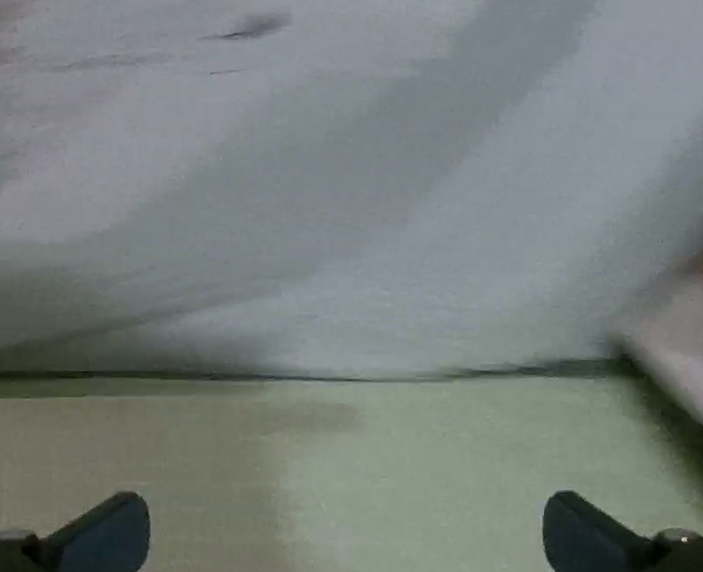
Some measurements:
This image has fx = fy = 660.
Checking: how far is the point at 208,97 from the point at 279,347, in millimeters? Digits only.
216
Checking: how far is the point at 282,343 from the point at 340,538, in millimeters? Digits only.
183
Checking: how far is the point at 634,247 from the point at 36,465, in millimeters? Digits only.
507
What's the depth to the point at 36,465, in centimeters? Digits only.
43.2
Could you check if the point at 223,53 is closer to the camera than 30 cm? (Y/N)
N
